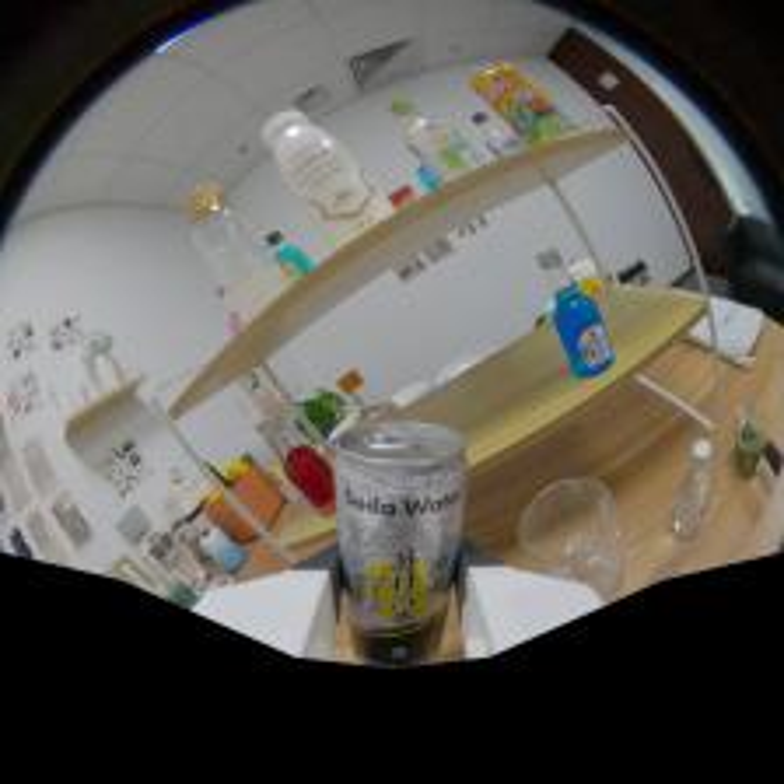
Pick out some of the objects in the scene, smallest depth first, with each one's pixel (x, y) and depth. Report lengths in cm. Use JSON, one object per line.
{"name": "clear plastic bottle", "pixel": [428, 138], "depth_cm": 15.2}
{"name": "white bottle", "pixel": [344, 201], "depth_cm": 16.8}
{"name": "blue bottle", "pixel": [582, 334], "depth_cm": 18.6}
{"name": "clear drinking glass", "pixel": [572, 530], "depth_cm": 18.7}
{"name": "clear plastic bottle", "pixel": [246, 278], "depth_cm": 19.2}
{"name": "red liquid bottle", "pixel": [302, 463], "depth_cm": 25.2}
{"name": "blue bottle", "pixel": [295, 264], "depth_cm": 29.1}
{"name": "blue bottle", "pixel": [215, 540], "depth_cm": 57.1}
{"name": "orange box", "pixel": [257, 491], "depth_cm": 71.3}
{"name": "green plant", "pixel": [323, 411], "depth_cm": 146.3}

